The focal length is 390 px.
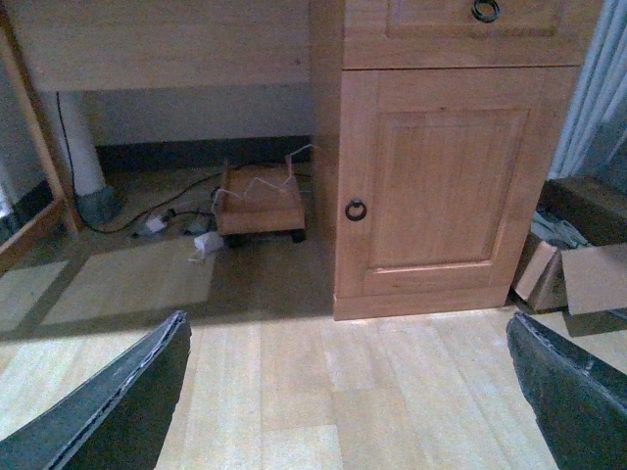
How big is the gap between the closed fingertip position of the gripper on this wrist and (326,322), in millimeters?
818

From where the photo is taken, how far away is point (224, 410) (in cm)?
70.1

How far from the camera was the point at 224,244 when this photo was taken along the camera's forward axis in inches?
47.69

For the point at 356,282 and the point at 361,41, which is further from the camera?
the point at 356,282

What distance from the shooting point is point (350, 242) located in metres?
0.773

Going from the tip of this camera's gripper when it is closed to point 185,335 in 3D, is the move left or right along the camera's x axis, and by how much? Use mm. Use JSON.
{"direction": "left", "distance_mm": 40}

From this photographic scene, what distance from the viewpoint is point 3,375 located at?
782 millimetres

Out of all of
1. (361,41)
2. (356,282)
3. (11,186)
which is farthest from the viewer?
(11,186)

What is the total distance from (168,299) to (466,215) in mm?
740

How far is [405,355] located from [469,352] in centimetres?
14.0

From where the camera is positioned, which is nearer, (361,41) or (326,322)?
(361,41)

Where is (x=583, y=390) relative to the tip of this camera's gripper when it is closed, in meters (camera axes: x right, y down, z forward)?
(0.045, 0.007, -0.025)

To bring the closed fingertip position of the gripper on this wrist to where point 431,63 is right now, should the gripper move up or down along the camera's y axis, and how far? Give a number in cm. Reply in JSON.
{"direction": "up", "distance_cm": 30.8}

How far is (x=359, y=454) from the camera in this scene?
62.7cm

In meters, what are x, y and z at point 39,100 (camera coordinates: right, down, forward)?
(-0.811, -0.413, 1.143)

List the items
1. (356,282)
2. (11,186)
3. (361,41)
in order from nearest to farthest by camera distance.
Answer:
(361,41), (356,282), (11,186)

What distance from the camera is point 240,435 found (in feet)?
2.160

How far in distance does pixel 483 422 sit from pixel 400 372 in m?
0.168

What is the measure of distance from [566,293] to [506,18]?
0.574 meters

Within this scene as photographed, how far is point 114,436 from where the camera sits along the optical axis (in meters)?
0.069

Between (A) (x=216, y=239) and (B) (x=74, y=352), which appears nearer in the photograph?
(B) (x=74, y=352)

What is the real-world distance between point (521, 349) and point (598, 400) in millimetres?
22

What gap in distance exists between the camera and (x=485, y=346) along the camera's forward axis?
83.3 cm

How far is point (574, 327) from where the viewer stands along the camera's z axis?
0.860m

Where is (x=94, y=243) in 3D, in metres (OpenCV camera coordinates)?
(-0.708, 0.012, 1.252)

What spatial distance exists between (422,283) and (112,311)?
747mm

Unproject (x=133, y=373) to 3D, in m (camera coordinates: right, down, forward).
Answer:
(-0.035, 0.026, 0.075)
